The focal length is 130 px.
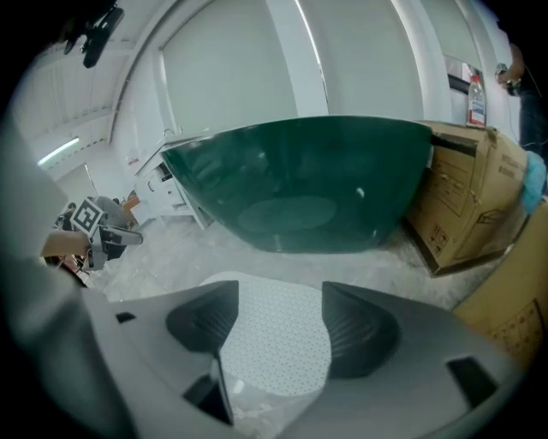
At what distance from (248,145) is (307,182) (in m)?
0.19

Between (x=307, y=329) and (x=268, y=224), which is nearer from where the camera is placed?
(x=307, y=329)

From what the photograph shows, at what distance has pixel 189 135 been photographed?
830 millimetres

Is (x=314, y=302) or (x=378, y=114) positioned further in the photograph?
(x=378, y=114)

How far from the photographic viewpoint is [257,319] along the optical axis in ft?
1.30

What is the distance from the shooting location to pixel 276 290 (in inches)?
18.96

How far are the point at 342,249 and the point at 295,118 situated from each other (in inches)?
20.44

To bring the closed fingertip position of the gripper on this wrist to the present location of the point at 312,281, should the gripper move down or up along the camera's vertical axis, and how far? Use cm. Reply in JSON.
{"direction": "down", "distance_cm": 19.8}

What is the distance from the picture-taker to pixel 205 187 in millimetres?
432

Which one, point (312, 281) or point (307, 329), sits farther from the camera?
point (312, 281)

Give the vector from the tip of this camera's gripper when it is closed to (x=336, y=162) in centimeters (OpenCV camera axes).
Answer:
(15.5, -19.6, 19.0)

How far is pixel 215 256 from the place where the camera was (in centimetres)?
73.6

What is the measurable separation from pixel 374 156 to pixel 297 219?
299 millimetres

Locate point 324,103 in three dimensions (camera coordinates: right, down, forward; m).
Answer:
(0.300, -0.761, 0.656)

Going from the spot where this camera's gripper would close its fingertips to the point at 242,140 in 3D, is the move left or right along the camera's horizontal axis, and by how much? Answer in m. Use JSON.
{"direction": "left", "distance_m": 0.087}

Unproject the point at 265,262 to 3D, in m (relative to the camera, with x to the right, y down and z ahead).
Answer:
(-0.066, 0.217, 0.623)

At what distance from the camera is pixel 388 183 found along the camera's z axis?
0.988 ft

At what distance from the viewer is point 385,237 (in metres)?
0.47

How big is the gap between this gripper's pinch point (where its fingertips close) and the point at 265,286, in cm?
46.4

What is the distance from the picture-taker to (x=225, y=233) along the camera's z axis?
0.93 metres

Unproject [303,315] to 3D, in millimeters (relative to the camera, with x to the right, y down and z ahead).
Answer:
(86, 327, 379)

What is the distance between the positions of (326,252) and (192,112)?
1929mm

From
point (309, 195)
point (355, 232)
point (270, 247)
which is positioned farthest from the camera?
point (270, 247)

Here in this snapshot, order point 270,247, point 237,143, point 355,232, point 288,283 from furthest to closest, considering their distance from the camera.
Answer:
point 270,247 > point 288,283 > point 355,232 > point 237,143

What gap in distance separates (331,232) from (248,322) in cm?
45.3

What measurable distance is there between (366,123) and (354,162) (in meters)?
0.10

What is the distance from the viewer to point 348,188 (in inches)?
13.22
